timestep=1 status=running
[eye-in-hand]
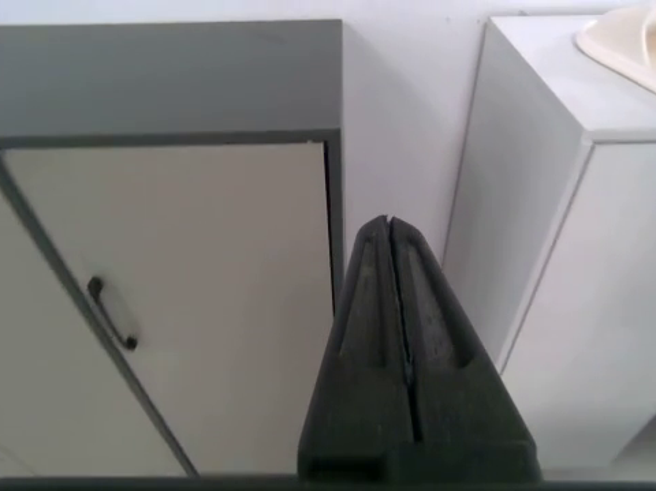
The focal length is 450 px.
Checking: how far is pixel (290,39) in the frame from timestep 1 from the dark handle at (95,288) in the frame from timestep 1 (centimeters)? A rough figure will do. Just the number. 31
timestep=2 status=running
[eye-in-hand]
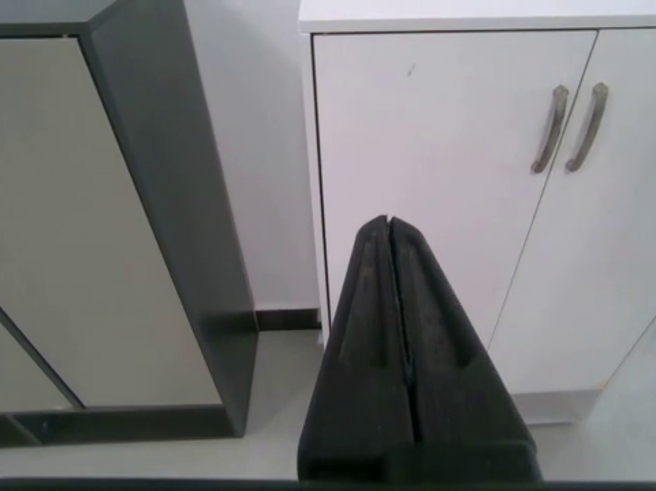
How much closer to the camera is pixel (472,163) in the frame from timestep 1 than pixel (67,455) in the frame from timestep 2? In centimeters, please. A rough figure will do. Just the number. 29
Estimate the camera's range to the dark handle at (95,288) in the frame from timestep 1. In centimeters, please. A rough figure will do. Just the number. 43
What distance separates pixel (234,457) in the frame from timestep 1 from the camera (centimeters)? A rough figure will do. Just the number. 71
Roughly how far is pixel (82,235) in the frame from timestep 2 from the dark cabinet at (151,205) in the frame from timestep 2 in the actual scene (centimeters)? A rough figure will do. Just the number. 10
